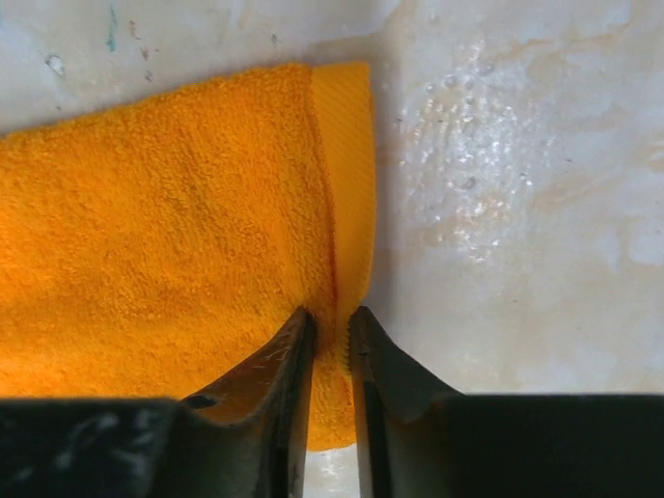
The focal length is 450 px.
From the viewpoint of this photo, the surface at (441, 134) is 12.2 centimetres away.
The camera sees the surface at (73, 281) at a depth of 14.7 centimetres.
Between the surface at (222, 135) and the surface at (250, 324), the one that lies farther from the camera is the surface at (250, 324).
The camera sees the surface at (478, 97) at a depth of 11.7 centimetres.
